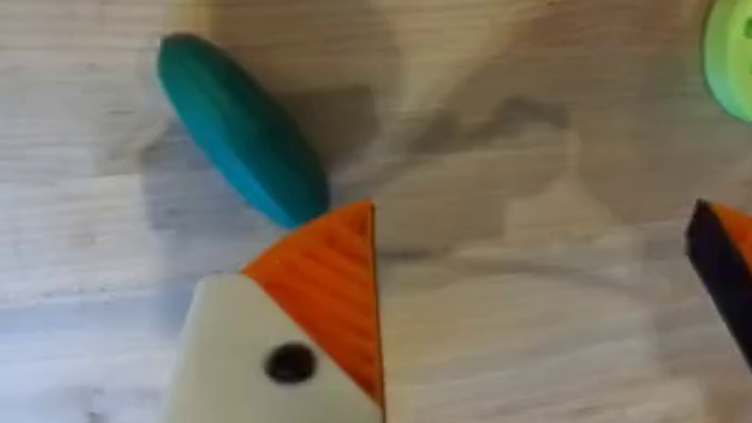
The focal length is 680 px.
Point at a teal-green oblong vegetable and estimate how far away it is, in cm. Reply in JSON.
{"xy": [239, 125], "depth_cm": 24.5}
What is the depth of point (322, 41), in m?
0.274
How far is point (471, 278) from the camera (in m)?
0.333
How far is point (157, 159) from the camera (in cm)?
26.8
